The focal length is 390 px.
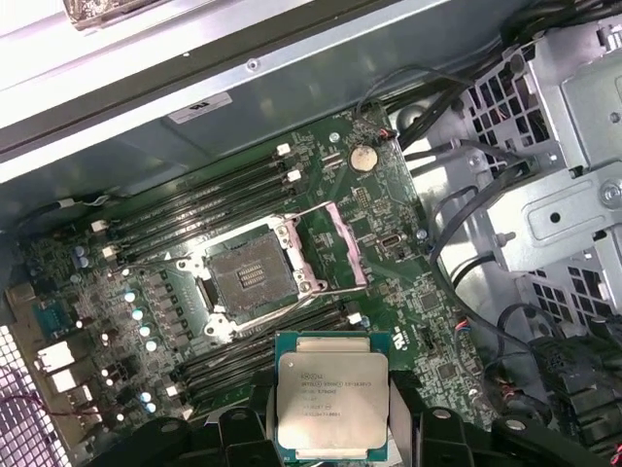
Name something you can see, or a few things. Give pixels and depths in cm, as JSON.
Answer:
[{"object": "open socket", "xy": [247, 276], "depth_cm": 29.9}, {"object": "cpu", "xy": [330, 394], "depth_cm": 14.3}]

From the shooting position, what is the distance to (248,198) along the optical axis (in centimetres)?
29.7

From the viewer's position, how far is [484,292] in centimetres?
31.9

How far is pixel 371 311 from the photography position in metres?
0.30

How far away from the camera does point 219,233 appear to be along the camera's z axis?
0.978 ft

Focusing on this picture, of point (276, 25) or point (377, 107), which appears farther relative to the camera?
point (377, 107)

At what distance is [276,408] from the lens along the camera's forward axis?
5.61 inches

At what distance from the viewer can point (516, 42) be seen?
0.24m

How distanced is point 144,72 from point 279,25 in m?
0.05

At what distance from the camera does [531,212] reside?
0.718 ft

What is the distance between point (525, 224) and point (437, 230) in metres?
0.10

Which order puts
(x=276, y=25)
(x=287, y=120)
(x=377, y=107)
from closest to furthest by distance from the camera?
(x=276, y=25)
(x=287, y=120)
(x=377, y=107)

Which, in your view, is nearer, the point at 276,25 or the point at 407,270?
the point at 276,25

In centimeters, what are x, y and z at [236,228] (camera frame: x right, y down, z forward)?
(-5.7, -0.8, 29.8)

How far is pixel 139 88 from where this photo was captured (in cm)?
14.6

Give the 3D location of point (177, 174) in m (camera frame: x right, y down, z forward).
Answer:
(-0.102, -0.049, 0.293)

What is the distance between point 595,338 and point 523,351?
5.8 centimetres

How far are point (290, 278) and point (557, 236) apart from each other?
179mm
